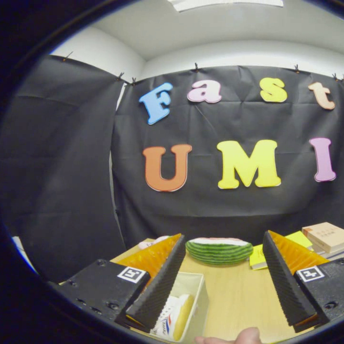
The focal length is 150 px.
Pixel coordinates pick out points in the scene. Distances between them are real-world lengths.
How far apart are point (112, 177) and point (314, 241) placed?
127.9 cm

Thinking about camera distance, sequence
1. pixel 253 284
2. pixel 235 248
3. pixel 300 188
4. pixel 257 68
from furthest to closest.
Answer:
pixel 257 68, pixel 300 188, pixel 235 248, pixel 253 284

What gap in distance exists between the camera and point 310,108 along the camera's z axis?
22.47 inches

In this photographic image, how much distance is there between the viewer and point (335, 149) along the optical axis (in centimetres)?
49.7

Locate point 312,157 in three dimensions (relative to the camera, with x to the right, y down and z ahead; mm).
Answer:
(747, -100, 572)

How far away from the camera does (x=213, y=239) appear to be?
56.8 centimetres

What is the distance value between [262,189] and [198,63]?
124.2 cm

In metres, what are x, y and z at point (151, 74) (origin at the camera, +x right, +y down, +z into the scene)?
(-0.293, -1.021, 1.161)

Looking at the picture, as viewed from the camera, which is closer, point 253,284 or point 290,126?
point 253,284

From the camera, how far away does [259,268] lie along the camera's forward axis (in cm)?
42.6

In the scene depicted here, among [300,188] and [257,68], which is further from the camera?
[257,68]

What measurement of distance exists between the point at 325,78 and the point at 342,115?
0.440 meters

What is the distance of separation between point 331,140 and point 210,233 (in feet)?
3.225

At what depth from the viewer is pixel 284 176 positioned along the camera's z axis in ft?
2.131

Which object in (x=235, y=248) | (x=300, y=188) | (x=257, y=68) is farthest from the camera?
(x=257, y=68)

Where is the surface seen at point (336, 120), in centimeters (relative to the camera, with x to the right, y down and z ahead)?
(96.6, -40.3, 47.2)

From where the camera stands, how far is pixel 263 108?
0.711 meters

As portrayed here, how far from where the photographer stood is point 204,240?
0.568 m

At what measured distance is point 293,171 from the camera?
626 millimetres

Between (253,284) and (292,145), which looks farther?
(292,145)

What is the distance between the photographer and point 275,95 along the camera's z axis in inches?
26.87

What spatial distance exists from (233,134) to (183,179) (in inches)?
16.31

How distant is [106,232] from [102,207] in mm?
204
